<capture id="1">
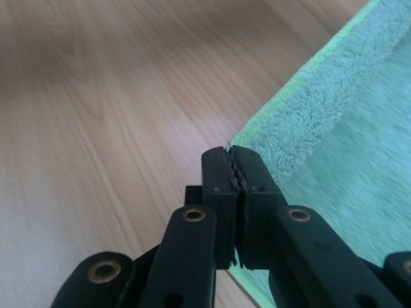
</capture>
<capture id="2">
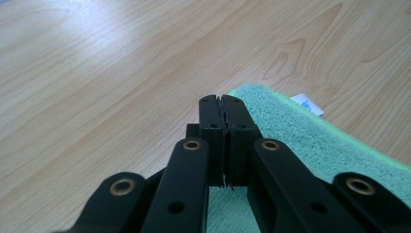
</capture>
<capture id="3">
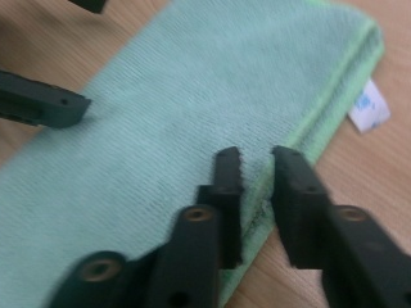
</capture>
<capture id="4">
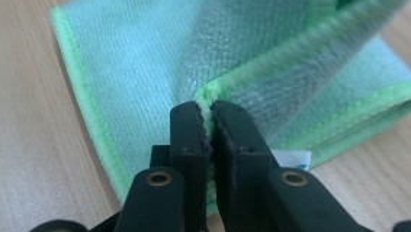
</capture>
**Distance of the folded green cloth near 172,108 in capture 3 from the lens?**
Around 14.3 cm.

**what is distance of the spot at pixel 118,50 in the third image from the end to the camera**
Around 17.2 cm.

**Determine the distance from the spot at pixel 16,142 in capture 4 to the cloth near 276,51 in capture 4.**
Around 11.6 cm.

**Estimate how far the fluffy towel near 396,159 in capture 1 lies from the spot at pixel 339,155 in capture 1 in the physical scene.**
Around 3.7 cm.

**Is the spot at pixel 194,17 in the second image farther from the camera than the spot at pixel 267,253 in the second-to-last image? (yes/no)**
Yes.

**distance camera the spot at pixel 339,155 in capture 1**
Around 18.3 cm.

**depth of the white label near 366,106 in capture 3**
Around 13.8 cm.

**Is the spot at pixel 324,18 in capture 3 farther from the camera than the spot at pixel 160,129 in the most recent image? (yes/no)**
Yes.

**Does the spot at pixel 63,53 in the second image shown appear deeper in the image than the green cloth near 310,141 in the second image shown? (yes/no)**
Yes.

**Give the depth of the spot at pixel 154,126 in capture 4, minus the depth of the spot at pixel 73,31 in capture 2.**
-6.8 cm.

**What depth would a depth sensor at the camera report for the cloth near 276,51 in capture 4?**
Around 10.2 cm.

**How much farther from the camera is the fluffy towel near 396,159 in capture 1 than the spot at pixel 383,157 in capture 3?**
5.3 cm.

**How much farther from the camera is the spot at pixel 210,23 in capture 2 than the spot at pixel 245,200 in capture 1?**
11.3 cm.

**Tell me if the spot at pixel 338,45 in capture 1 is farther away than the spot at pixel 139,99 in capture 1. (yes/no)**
No.

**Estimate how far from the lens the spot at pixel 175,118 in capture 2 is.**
Around 14.7 cm.

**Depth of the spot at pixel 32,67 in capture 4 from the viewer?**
Around 15.2 cm.

